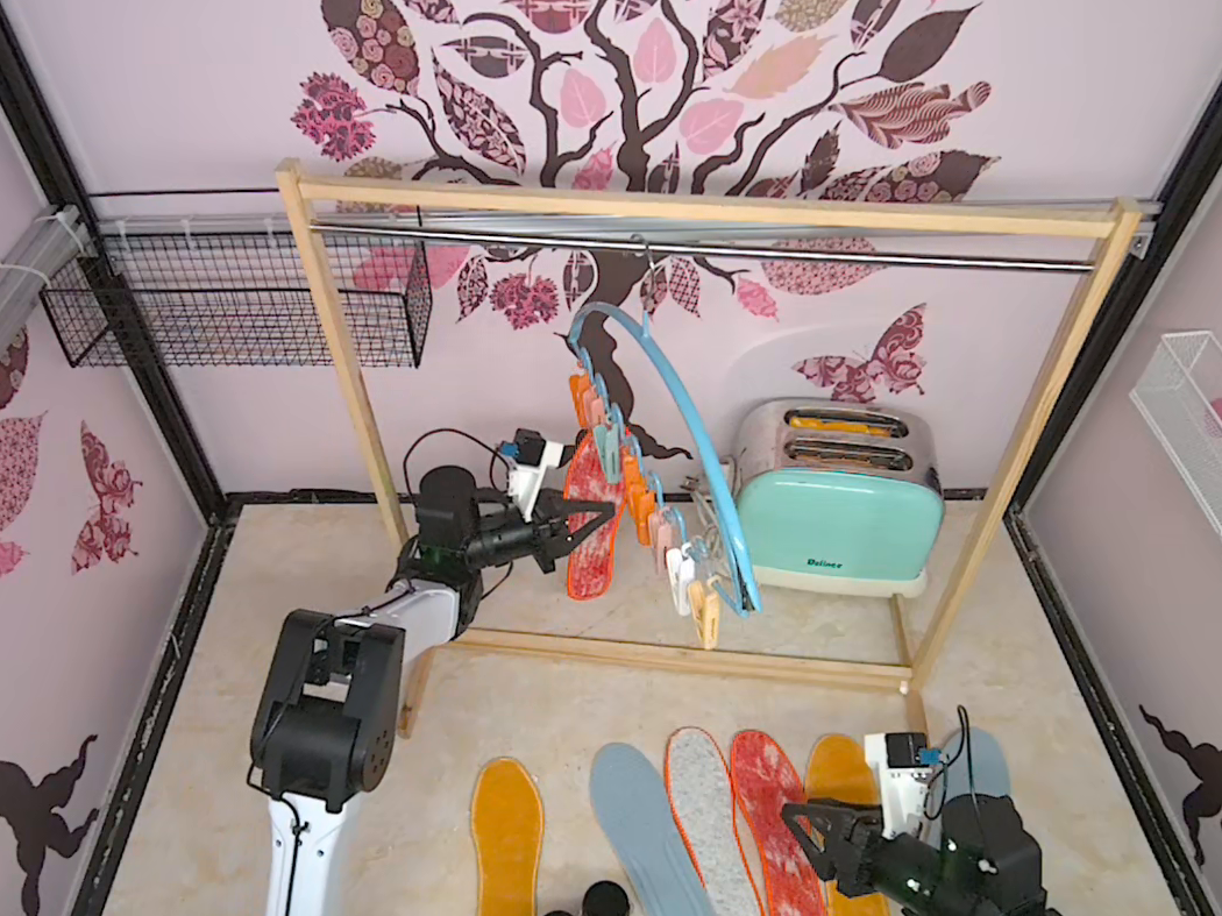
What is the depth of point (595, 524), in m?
0.956
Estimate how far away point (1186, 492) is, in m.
0.867
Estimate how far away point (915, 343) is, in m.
1.096
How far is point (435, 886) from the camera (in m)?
0.889
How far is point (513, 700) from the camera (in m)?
1.030
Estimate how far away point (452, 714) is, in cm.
102.1
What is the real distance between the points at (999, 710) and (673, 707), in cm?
39.4
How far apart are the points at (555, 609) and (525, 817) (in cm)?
29.3
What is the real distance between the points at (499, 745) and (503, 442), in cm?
35.4
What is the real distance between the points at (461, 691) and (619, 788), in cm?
23.0
